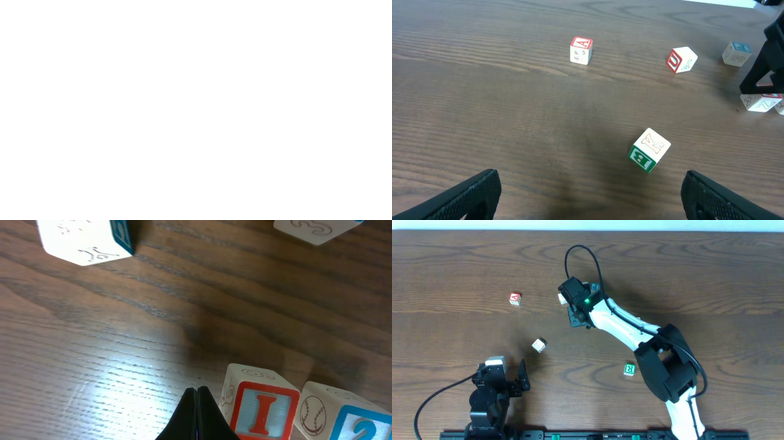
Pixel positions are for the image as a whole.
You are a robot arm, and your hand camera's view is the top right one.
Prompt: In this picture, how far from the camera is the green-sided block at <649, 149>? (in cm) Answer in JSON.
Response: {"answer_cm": 20.3}

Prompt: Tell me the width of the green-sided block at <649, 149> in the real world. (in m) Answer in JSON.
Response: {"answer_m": 0.030}

